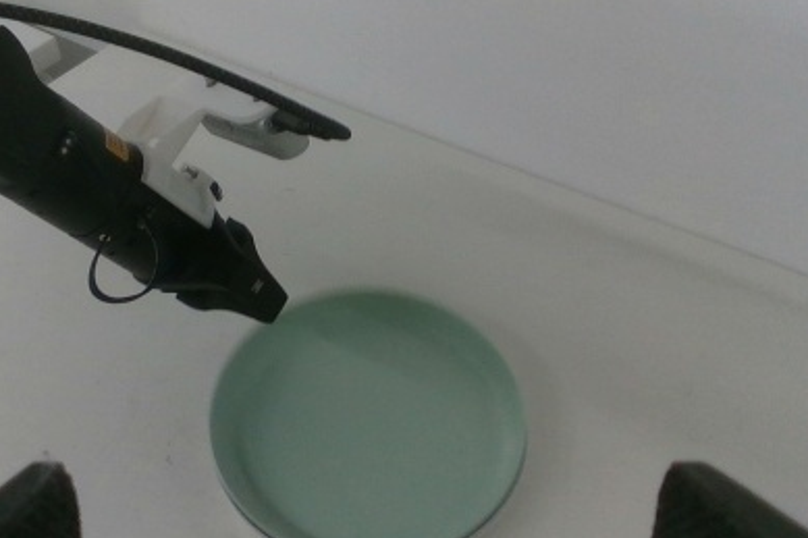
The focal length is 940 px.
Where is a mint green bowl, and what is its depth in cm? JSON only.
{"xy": [368, 433], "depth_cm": 57.0}
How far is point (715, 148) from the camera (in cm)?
62.8
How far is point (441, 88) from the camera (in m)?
0.75
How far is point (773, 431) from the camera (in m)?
0.57
